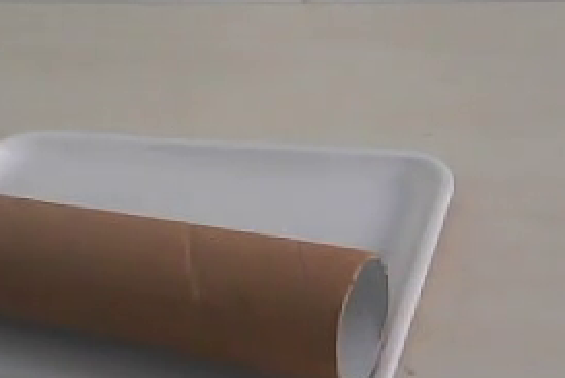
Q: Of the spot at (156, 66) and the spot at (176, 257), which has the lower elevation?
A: the spot at (156, 66)
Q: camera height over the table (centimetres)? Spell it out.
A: twenty-seven centimetres
